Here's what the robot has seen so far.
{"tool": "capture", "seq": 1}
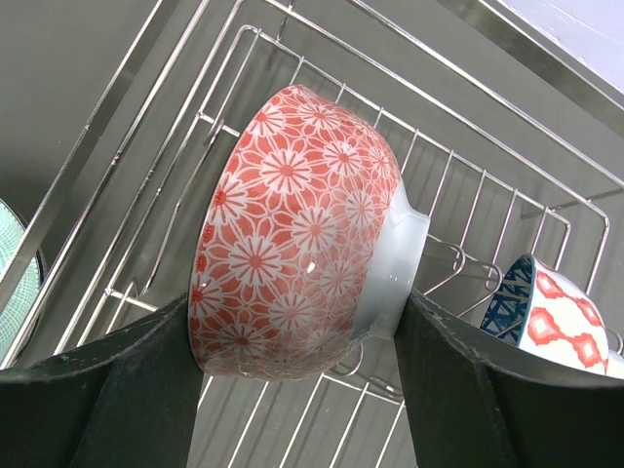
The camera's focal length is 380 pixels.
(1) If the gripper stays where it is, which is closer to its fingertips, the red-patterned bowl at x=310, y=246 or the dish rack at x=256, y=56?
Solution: the red-patterned bowl
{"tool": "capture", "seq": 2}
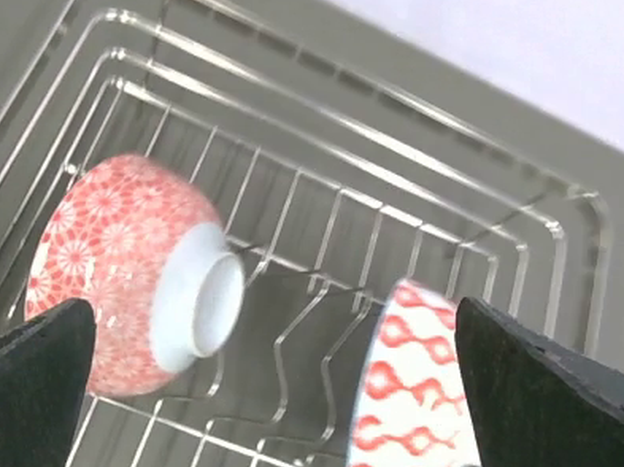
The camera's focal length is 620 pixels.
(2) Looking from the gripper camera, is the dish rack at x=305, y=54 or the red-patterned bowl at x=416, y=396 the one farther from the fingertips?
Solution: the dish rack
